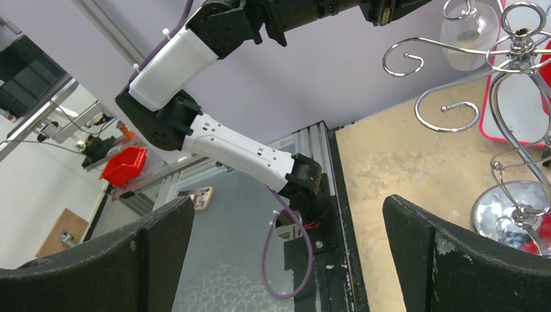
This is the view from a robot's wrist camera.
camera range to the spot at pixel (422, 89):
803mm
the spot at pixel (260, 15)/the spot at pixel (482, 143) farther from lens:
The spot at pixel (482, 143)
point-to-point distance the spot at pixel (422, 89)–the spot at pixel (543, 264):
824mm
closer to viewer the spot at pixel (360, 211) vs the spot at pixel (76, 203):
The spot at pixel (360, 211)
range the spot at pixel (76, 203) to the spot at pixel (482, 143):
2979mm
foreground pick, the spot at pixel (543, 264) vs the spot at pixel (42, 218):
The spot at pixel (543, 264)
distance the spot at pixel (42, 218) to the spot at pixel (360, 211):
2634mm
